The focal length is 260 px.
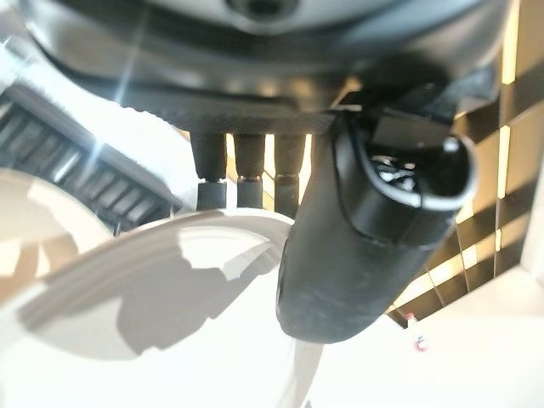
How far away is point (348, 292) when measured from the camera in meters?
0.068

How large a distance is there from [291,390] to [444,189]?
0.179m

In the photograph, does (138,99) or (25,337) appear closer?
(138,99)

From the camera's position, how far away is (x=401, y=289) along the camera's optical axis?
68mm

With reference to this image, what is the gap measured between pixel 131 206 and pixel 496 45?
1.263 ft

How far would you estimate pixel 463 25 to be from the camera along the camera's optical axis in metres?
0.041

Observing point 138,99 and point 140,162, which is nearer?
point 138,99

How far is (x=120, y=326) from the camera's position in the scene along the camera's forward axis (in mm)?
112

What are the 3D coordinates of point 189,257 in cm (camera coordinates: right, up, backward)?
(-4.3, -2.0, -11.9)

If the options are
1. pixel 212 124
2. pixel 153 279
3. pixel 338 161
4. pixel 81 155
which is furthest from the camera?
pixel 81 155

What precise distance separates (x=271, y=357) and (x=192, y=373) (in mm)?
49

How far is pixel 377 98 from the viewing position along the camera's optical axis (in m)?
0.050

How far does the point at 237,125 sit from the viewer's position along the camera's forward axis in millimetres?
74

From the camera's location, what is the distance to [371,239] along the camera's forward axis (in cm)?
5.5

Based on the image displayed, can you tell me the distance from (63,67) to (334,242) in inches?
2.65

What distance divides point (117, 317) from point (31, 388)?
33 millimetres

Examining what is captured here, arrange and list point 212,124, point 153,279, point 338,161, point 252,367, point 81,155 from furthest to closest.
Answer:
1. point 81,155
2. point 252,367
3. point 153,279
4. point 212,124
5. point 338,161

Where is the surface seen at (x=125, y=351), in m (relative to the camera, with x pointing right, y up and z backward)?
(-0.072, -0.062, -0.118)

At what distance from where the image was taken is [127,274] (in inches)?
4.06

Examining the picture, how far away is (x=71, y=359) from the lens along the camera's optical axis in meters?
0.100

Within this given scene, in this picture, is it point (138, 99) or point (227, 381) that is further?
point (227, 381)

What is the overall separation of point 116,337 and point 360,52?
5.36 inches

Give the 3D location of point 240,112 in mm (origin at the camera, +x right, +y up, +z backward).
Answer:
(-10, 25, -63)
